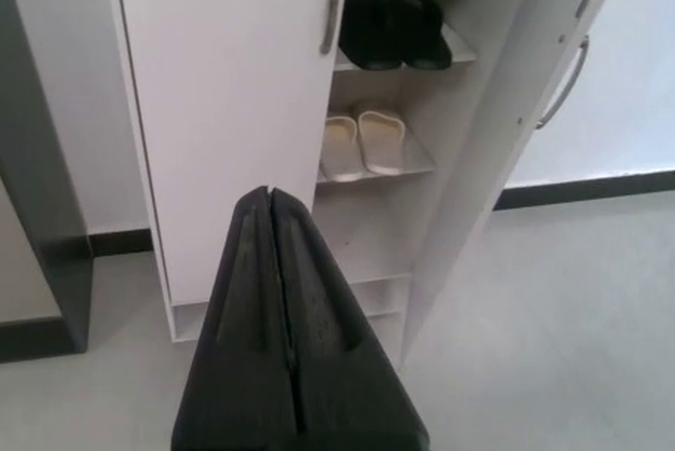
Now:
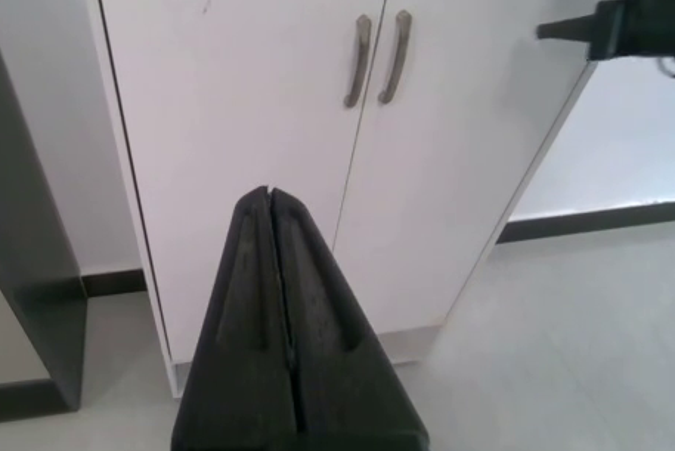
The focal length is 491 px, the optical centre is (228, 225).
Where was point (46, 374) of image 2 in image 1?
[58, 312]
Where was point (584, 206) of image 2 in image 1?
[559, 178]
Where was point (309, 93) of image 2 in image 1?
[288, 42]
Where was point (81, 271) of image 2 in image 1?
[89, 231]
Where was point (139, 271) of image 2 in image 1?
[146, 230]
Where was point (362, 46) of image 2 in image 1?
[332, 1]
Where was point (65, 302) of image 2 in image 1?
[74, 260]
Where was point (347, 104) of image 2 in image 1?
[322, 51]
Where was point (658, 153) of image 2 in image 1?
[625, 126]
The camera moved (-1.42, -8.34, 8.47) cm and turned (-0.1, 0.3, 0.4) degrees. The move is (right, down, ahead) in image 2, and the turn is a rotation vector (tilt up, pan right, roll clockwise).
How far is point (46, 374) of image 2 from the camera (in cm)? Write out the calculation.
Same point in image 1: (58, 312)
Lens distortion: small
Without the rotation = (58, 312) rotated by (0.1, -0.3, -0.4) degrees = (56, 312)
Shift in y = 312 - 374 = -62 px
Pixels from centre = 312 - 225 = 87 px
Depth = (focal length · move down - pixels from centre · move ahead) / shift = (491 · (-8.34) - 87 · 8.47) / (-62) = (-4094.94 - 736.89) / (-62) = -4831.83 / (-62) = 77.9 cm
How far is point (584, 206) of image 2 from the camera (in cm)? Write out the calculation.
Same point in image 1: (559, 178)
Lens distortion: small
Without the rotation = (559, 178) rotated by (0.1, -0.3, -0.4) degrees = (555, 175)
Shift in y = 175 - 206 = -31 px
Pixels from centre = 175 - 225 = -50 px
Depth = (focal length · move down - pixels from centre · move ahead) / shift = (491 · (-8.34) - (-50) · 8.47) / (-31) = (-4094.94 - (-423.5)) / (-31) = -3671.44 / (-31) = 118.4 cm
